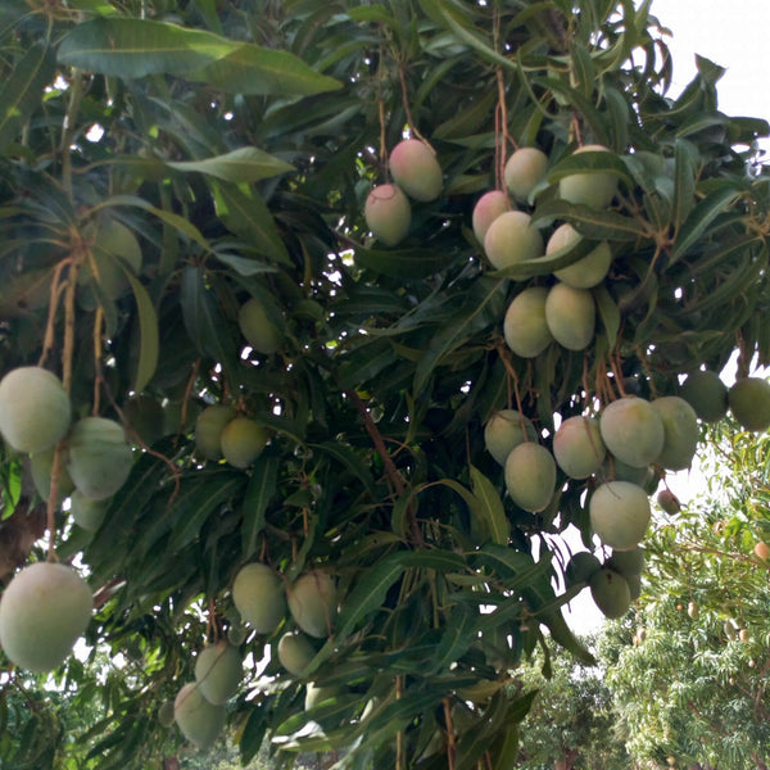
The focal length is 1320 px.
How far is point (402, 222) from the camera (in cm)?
217.4
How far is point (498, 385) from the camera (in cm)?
231.0
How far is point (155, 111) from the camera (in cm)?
185.4
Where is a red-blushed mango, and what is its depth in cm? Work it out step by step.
Pixel: (98, 457)
Edge pixels: (95, 417), (102, 499)
Size in pixels = sqrt((102 - 95)**2 + (499 - 417)**2) = 82 px
True size ~ 10.5 cm
Distance = focal length * true size / size in pixels = 1320 * 10.5 / 82 = 169.0 cm
